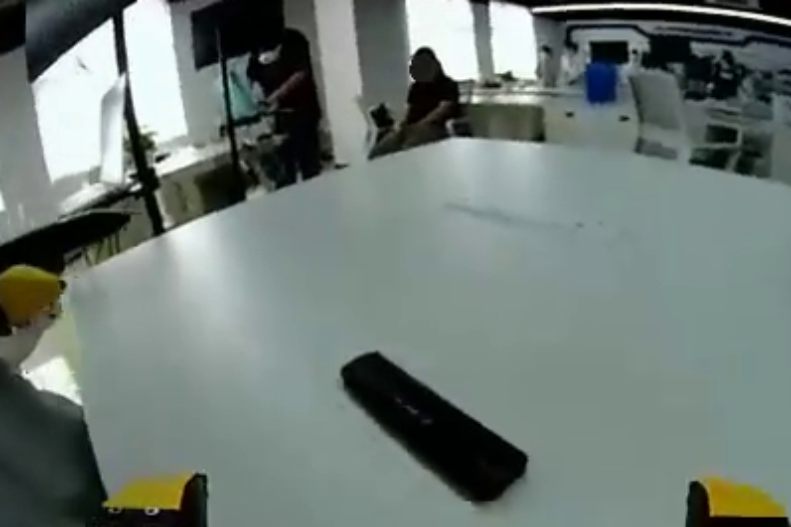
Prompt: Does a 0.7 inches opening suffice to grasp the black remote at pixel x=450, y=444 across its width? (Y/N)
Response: N

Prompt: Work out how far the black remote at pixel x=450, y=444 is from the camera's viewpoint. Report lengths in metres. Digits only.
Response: 0.225

